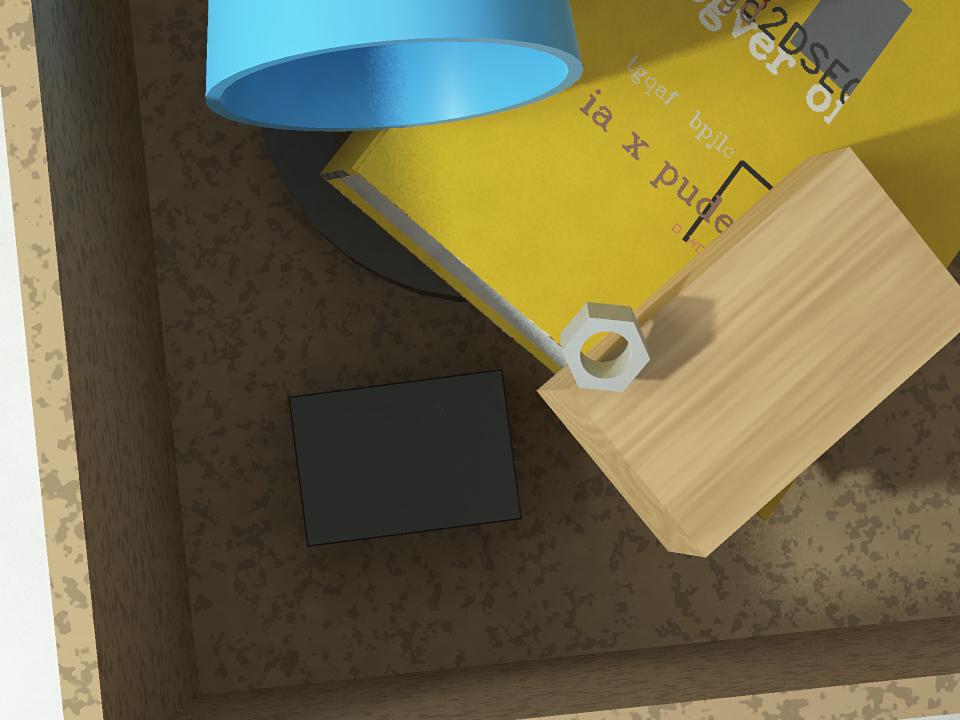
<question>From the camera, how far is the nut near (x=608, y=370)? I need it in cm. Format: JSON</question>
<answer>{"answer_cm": 63.3}</answer>
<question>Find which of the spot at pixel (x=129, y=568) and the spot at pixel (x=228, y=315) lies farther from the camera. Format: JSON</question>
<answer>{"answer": "spot at pixel (x=228, y=315)"}</answer>
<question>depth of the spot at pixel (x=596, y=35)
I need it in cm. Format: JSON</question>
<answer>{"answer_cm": 66.2}</answer>
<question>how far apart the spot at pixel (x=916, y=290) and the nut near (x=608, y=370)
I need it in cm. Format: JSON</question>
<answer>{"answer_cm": 7.2}</answer>
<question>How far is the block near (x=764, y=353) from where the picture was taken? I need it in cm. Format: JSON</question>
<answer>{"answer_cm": 64.5}</answer>
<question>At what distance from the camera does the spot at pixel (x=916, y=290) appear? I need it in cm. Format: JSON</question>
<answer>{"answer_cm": 65.3}</answer>
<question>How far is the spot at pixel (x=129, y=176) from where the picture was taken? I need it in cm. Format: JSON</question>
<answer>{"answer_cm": 70.1}</answer>
